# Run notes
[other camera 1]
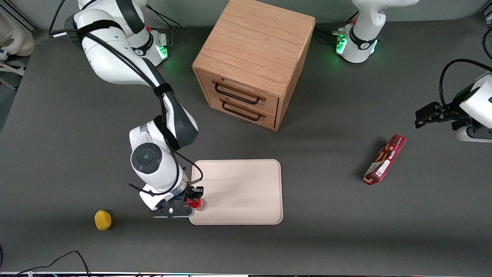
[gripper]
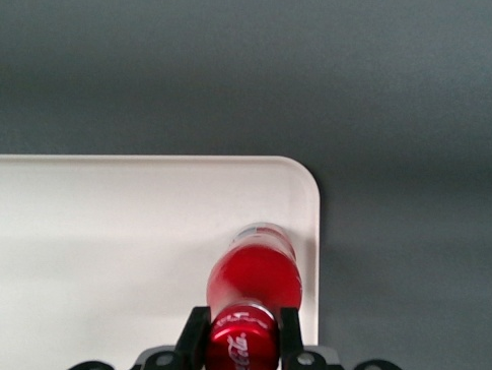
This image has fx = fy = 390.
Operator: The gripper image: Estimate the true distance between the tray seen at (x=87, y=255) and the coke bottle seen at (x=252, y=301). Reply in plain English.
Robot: Best guess: 21.2 cm.
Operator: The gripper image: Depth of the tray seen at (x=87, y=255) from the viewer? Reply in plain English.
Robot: Roughly 32.2 cm.
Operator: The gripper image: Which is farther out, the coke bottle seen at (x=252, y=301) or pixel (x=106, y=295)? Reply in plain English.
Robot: Pixel (x=106, y=295), it's more distant.
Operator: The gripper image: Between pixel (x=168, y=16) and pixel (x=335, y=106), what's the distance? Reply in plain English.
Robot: It's about 15.5 cm.
